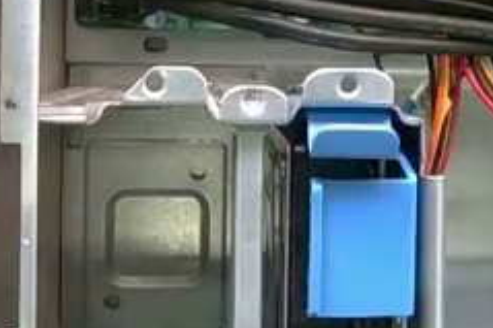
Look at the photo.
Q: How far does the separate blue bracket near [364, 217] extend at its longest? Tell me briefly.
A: 1.6 inches end to end.
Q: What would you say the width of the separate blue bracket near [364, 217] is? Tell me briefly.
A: Around 0.8 inches across.
